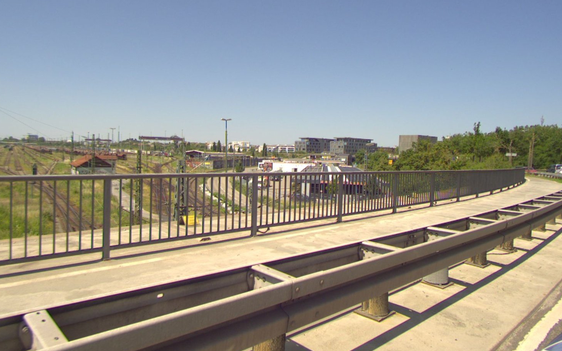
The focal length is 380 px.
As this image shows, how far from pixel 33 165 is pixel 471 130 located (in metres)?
83.8

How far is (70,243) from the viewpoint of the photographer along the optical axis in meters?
37.3

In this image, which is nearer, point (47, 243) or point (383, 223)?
point (383, 223)

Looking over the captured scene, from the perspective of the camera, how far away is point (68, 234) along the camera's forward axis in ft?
136

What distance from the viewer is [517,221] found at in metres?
5.36

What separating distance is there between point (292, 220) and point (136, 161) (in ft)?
118

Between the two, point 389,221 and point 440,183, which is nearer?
point 389,221

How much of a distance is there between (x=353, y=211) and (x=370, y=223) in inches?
50.8

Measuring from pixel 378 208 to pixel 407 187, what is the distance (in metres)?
0.89

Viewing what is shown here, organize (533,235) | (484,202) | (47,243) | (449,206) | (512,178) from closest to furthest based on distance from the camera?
(533,235) < (449,206) < (484,202) < (512,178) < (47,243)

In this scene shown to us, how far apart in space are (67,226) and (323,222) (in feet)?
153

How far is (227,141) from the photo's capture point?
3664cm

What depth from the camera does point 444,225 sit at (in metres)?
8.14

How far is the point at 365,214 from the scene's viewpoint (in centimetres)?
892

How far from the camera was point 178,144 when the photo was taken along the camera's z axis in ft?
199

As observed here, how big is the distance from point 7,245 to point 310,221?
33.4 metres

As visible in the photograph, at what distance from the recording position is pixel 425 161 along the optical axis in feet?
257

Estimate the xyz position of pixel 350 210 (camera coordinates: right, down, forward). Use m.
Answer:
(1.60, 0.77, 9.02)

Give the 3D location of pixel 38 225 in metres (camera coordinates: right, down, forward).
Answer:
(-27.59, 5.51, 41.47)

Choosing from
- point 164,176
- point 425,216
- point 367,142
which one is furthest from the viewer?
point 367,142

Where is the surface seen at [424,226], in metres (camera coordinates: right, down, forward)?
(2.82, 0.95, 7.85)

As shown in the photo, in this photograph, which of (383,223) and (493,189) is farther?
(493,189)

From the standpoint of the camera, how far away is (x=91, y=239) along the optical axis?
3963cm
